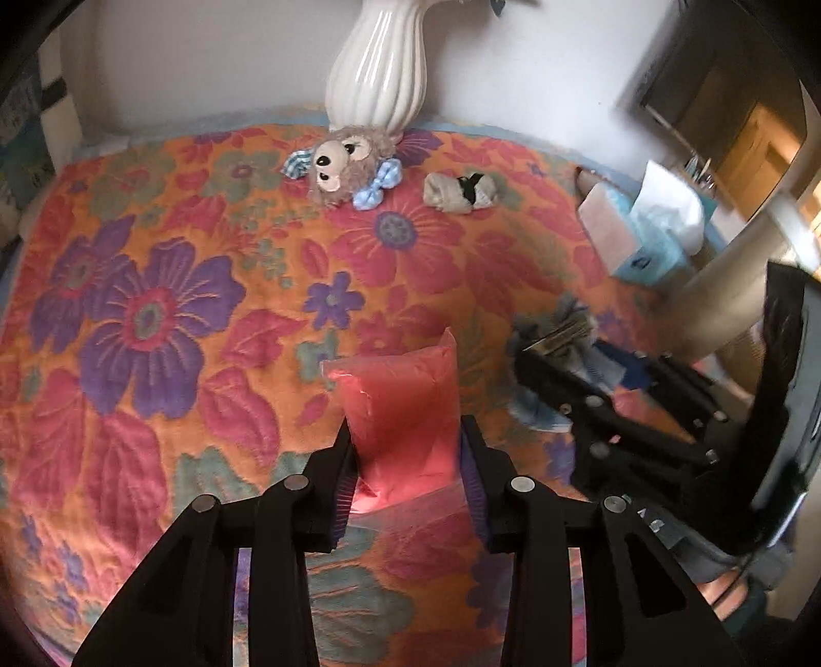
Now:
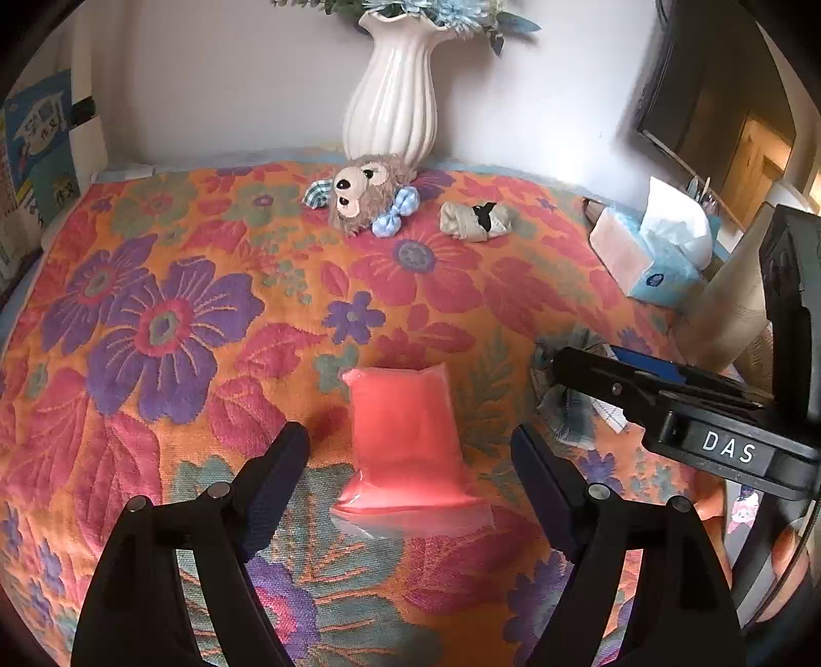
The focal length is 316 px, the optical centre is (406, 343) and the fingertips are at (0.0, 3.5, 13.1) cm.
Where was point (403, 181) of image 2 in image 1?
[386, 154]
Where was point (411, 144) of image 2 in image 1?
[397, 109]
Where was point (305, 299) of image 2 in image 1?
[285, 282]
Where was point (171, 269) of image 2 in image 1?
[152, 254]
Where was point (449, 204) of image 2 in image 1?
[434, 175]
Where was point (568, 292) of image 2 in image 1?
[550, 270]
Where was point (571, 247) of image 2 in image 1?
[558, 219]
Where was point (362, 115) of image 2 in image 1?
[346, 77]
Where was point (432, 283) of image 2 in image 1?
[412, 262]
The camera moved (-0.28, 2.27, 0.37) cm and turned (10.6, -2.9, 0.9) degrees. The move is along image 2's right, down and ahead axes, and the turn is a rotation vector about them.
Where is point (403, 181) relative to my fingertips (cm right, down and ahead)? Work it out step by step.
Match in image 1: (386, 154)
Lens distortion: too large to triangulate
Estimated depth ~ 19.2 cm
Right of the camera ~ -0.2 cm
Down from the camera ~ -10.8 cm
Offset = (right, down, depth) - fingertips = (-0.2, -10.8, 19.2) - (0.0, 3.5, 13.1) = (-0.2, -14.3, 6.1) cm
Between the fingers? no
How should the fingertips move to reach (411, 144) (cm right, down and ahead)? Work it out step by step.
Match in image 1: (397, 109)
Lens distortion: too large to triangulate
Estimated depth ~ 24.3 cm
Right of the camera ~ 0.4 cm
Down from the camera ~ -17.8 cm
Offset = (right, down, depth) - fingertips = (0.4, -17.8, 24.3) - (0.0, 3.5, 13.1) = (0.4, -21.3, 11.2) cm
Between the fingers? no
